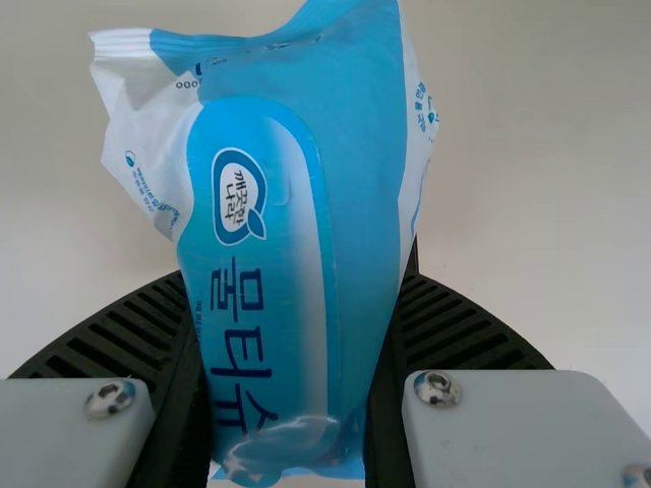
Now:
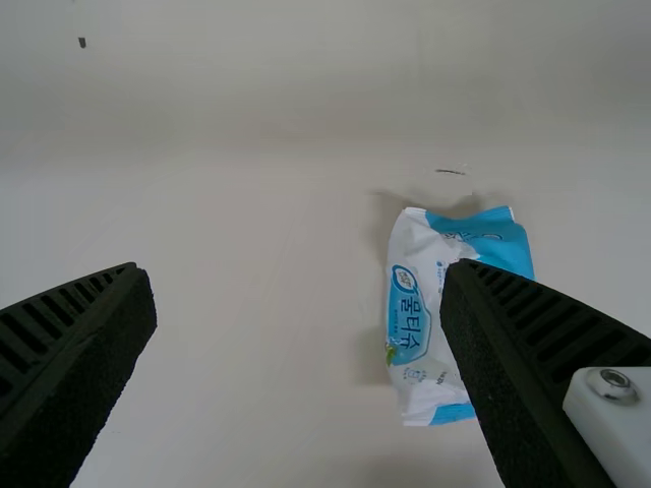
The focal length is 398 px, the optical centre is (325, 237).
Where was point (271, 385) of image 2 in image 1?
hidden
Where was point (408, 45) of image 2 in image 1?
out of view
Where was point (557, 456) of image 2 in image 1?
on the gripper
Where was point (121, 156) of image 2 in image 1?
out of view
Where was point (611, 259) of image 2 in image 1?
[632, 212]
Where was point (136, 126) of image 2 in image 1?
out of view
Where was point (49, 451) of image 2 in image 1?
on the gripper
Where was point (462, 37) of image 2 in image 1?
out of view
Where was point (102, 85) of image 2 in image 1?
out of view
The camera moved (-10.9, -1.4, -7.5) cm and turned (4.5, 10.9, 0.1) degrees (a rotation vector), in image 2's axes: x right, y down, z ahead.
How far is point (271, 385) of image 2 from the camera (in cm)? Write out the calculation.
Match in image 1: hidden, so can't triangulate
Estimated depth ≈ 26.2 cm
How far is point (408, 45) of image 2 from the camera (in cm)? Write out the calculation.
Match in image 1: out of view, so can't triangulate
Estimated depth ≈ 29.1 cm
